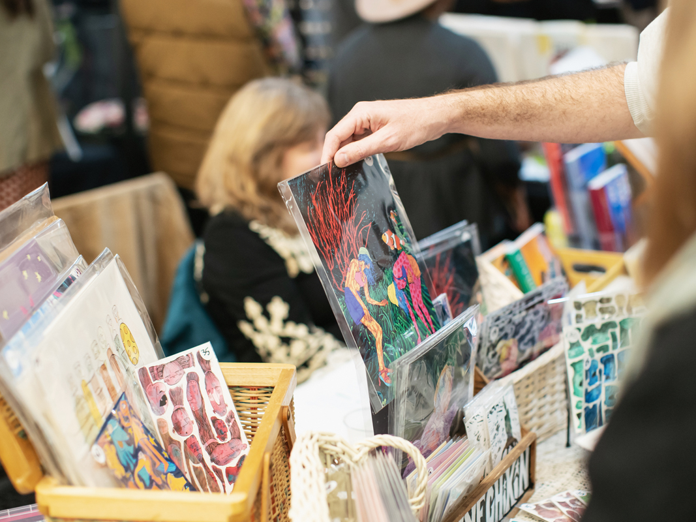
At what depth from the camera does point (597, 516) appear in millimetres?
382

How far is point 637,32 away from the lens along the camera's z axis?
2.04 m

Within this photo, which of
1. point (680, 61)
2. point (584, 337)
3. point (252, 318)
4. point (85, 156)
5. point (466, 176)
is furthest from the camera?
point (85, 156)

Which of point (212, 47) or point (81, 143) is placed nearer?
point (212, 47)

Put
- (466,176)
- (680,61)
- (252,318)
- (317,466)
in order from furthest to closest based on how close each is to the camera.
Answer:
(466,176), (252,318), (317,466), (680,61)

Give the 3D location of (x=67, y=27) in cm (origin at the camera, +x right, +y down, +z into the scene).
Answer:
(-140, -117, 283)

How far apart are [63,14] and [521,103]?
2768mm

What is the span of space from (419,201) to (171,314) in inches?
37.7

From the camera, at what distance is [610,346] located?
86 cm

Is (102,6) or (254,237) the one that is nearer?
(254,237)

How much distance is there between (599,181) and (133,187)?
1.53 m

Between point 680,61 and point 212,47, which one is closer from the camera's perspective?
point 680,61

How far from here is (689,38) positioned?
0.37m

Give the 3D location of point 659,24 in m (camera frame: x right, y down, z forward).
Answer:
(0.48, -0.37, 0.87)

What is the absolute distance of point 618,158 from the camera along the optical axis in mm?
1900

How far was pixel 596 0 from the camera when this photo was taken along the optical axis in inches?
96.8

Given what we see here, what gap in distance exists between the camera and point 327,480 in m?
0.61

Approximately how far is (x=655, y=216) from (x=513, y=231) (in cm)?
204

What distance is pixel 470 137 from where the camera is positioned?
2025 mm

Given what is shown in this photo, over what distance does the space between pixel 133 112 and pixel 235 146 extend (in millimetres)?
1205

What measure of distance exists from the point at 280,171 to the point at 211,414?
3.40 feet

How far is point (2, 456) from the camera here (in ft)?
1.69

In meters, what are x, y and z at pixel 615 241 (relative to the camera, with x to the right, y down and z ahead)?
(0.79, -0.06, 1.65)
